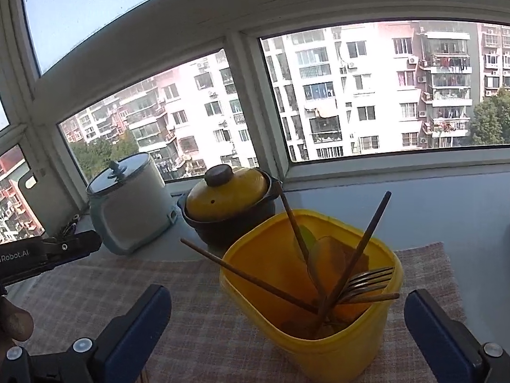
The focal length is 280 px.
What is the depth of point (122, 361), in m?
0.07
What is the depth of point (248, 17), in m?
0.39
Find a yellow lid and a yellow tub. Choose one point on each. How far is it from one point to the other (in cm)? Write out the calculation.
Yellow lid: pixel (227, 191), depth ≈ 44.2 cm
Yellow tub: pixel (334, 360), depth ≈ 18.5 cm
Gap in the image plane ≈ 18.8 cm
Depth gap = 44.2 - 18.5 = 25.7 cm
Straight-line distance = sqrt(gap in the image plane^2 + depth gap^2) = sqrt(18.8^2 + 25.7^2) = 31.8 cm
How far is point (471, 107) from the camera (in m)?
0.47
